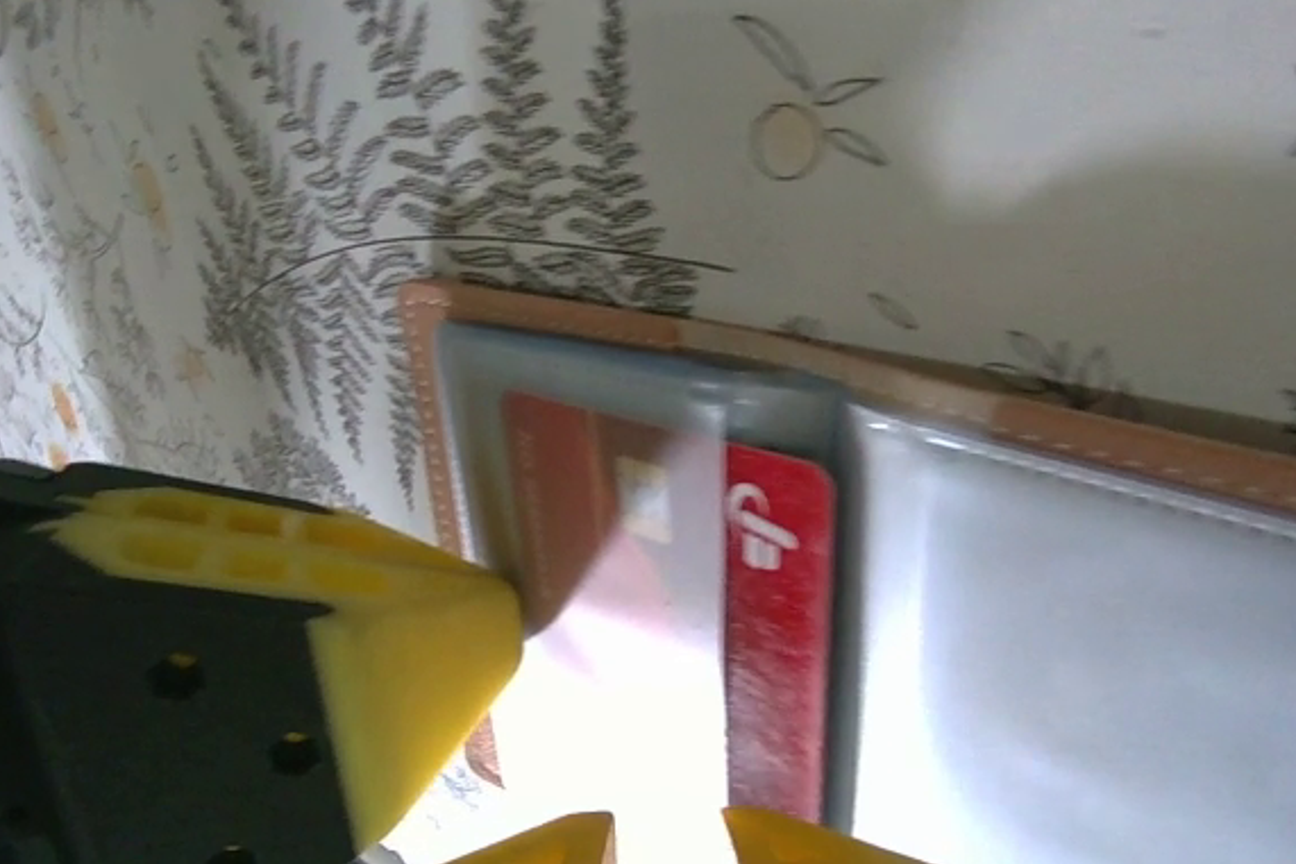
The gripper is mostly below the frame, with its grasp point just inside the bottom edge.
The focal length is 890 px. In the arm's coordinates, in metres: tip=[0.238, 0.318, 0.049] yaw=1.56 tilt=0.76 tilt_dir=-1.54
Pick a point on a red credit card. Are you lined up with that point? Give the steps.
Red credit card: pixel (779, 497)
Going straight down, the gripper lands at: (818, 721)
Offset right in the picture ≈ -0.006 m
Offset up in the picture ≈ 0.030 m
Picture right, in the arm's axes = (cos(yaw), sin(yaw)) = (cos(1.56), sin(1.56)) = (0.011, 1.000)
Picture up, in the arm's axes = (-sin(yaw), cos(yaw)) = (-1.000, 0.011)
Move = offset right * picture right + offset up * picture up = -0.006 * (0.011, 1.000) + 0.030 * (-1.000, 0.011) = (-0.030, -0.006) m
Target = tip + move = (0.238, 0.318) + (-0.030, -0.006) = (0.208, 0.312) m
Length of the move = sqrt((-0.030)^2 + (-0.006)^2) = 0.031 m
Lined up (within 0.02 m)? 0.031 >= 0.02, so no
